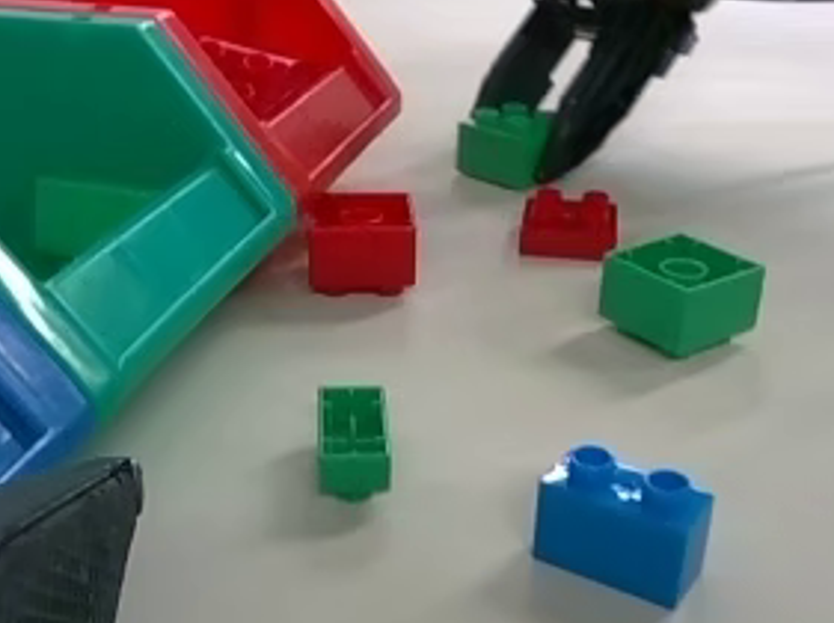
(1) is the blue brick @ (624, 529) thinner than 5 cm across
Solution: Yep
(2) how long is the blue brick @ (624, 529)
Answer in centimeters. Roughly is fine.
Solution: ~4 cm
